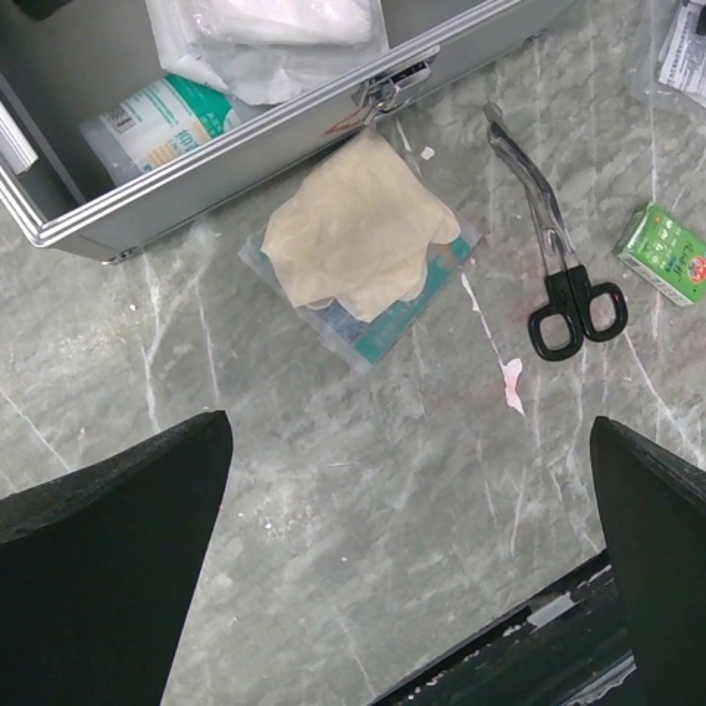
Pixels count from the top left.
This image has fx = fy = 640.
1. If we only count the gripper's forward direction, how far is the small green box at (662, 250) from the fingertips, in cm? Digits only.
19.2
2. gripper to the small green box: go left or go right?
right
